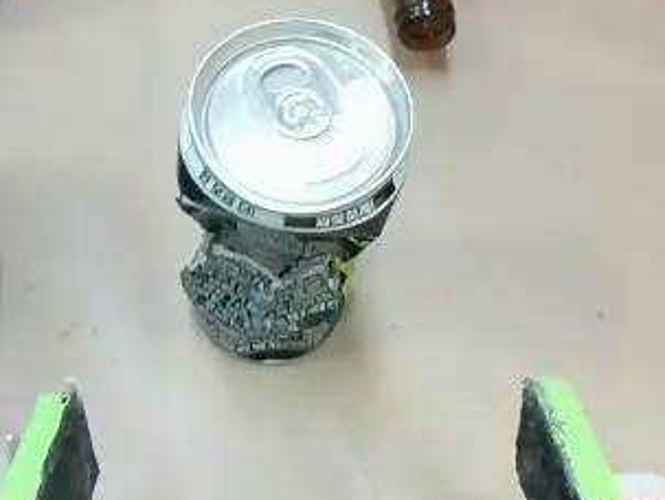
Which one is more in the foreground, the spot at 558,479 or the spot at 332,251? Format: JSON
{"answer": "spot at 558,479"}
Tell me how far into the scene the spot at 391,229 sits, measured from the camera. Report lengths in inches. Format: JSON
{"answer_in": 12.7}
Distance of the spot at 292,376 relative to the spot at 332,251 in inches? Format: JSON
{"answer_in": 3.9}
